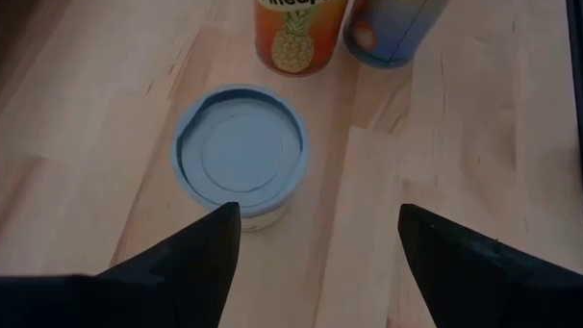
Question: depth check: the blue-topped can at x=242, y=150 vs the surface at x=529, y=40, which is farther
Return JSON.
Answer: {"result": "surface at x=529, y=40"}

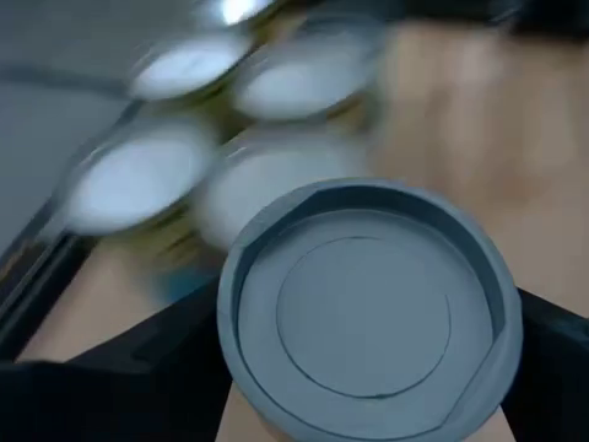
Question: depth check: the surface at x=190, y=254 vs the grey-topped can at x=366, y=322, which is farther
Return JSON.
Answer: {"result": "surface at x=190, y=254"}

